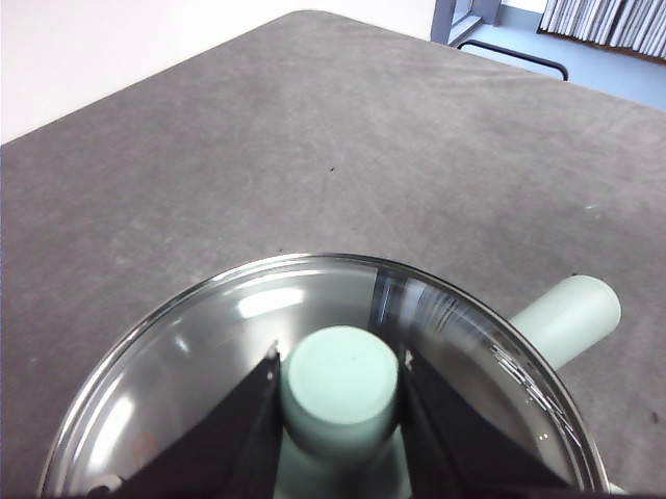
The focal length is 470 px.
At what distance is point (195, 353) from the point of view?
17.6cm

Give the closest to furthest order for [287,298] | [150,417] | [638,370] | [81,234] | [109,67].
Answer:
[150,417], [287,298], [638,370], [81,234], [109,67]

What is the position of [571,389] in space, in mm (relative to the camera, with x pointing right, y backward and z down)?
(159, -327, 96)

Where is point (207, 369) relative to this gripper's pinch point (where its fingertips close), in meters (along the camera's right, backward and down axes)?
(-0.051, -0.053, 0.015)

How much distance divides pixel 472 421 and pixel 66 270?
37.1cm

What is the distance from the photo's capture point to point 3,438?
0.277 m

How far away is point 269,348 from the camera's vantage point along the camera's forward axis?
0.188 metres

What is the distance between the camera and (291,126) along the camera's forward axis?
0.541 meters

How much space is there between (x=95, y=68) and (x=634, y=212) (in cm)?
59.5

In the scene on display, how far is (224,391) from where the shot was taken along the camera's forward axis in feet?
0.581

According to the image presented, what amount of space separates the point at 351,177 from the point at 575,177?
0.785 ft

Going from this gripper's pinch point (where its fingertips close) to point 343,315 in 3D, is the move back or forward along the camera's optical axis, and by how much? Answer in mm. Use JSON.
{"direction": "forward", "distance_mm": 72}

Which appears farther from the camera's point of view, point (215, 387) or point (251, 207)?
point (251, 207)

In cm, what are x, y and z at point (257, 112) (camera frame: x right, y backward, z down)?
(-9.8, -55.6, -16.2)

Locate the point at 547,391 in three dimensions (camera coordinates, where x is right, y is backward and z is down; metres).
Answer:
(0.071, -0.163, 0.049)

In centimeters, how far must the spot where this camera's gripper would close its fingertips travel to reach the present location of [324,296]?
7.4

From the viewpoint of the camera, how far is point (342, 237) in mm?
417

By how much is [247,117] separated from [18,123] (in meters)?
0.233

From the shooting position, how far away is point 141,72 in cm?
59.1

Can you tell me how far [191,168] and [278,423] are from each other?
40.4 centimetres

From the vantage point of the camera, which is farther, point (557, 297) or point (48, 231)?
point (48, 231)

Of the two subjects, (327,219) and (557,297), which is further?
(327,219)

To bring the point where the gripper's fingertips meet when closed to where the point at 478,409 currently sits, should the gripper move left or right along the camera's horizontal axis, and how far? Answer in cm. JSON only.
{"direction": "right", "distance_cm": 5.0}

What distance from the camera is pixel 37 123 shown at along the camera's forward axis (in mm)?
506

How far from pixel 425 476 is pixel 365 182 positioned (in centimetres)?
39.8

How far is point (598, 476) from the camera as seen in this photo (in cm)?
14.3

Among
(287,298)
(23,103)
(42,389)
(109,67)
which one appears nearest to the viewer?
(287,298)
